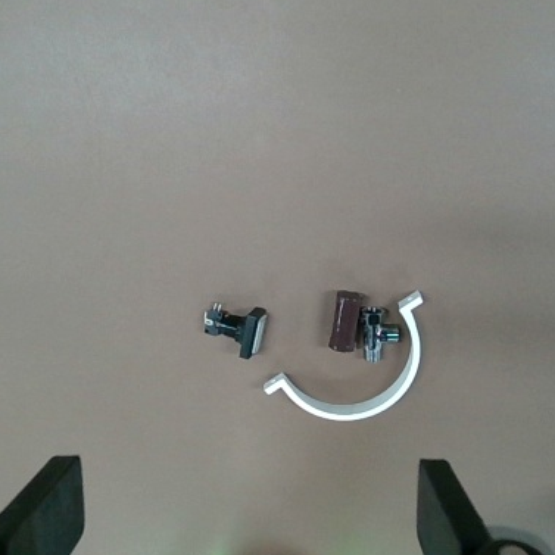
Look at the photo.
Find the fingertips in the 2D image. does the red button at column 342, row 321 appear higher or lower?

Higher.

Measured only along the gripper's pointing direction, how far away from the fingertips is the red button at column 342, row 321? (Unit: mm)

436 mm.

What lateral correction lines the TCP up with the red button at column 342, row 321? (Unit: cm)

Right 6.9 cm.

